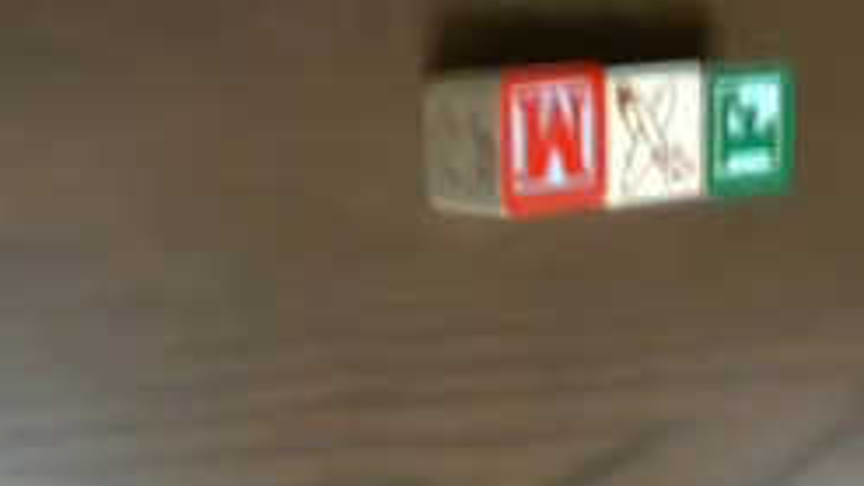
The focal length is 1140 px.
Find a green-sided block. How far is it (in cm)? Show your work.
Position in the image: (750, 89)
Edge pixels: (750, 64), (750, 194)
Apparent size = 194 - 64 = 130 px
Real size ≈ 3.1 cm
Distance = focal length × real size / apparent size = 1140 × 3.1 / 130 = 27.2 cm
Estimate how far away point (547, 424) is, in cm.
30.2
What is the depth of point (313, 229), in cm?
26.1
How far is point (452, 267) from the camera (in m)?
0.281
